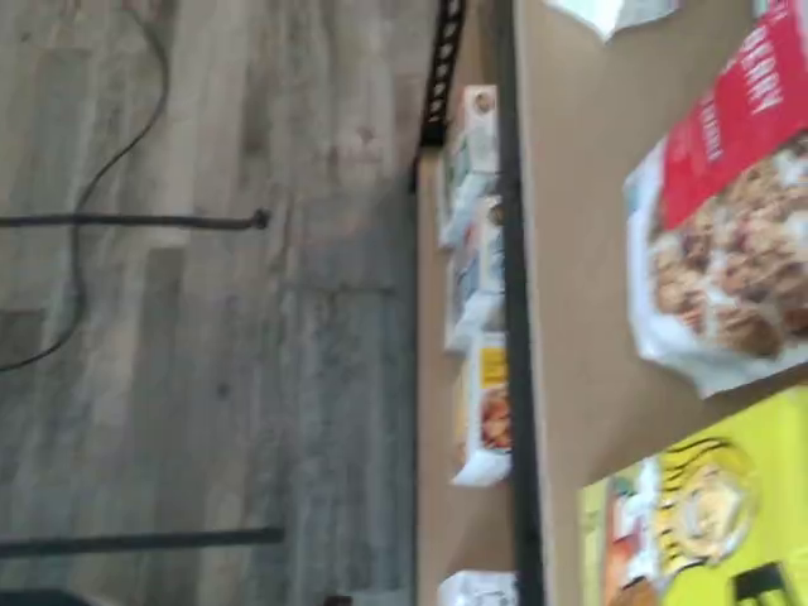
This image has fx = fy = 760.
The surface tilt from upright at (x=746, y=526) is 7 deg.
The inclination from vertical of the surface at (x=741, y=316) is 8 deg.
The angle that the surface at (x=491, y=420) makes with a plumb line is 83 deg.
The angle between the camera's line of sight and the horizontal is 67 deg.
